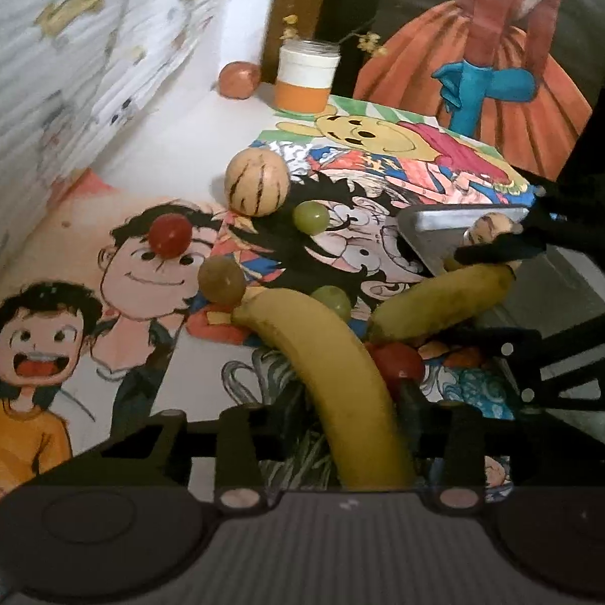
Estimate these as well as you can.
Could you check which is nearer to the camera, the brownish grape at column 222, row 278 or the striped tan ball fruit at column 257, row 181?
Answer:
the brownish grape
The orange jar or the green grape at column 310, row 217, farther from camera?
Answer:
the orange jar
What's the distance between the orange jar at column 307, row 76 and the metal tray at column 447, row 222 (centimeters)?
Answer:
approximately 29.5 centimeters
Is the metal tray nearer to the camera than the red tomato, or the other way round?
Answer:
the red tomato
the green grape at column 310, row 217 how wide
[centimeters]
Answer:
approximately 2.7 centimeters
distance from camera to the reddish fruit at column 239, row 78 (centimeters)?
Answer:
approximately 45.7 centimeters
